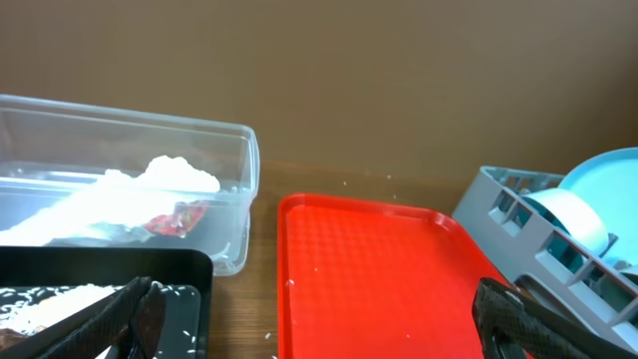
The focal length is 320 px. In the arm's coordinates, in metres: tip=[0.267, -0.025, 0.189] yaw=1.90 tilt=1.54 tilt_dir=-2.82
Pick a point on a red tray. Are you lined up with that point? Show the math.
Red tray: at (384, 264)
Where the gripper would land if lowered vertically: below the picture
Gap right in the picture ≈ 0.130 m
Gap up in the picture ≈ 0.253 m
Picture right, in the arm's axes = (cos(yaw), sin(yaw)) = (cos(1.90), sin(1.90)) = (-0.323, 0.946)
Picture up, in the arm's axes = (-sin(yaw), cos(yaw)) = (-0.946, -0.323)
Move = gap right × picture right + gap up × picture up = 0.130 × (-0.323, 0.946) + 0.253 × (-0.946, -0.323) = (-0.281, 0.041) m
Target = tip + move = (0.267, -0.025) + (-0.281, 0.041) = (-0.014, 0.016) m
Length of the move = √((-0.281)² + 0.041²) = 0.284 m
Lined up (within 0.02 m)? 0.284 ≥ 0.02, so no
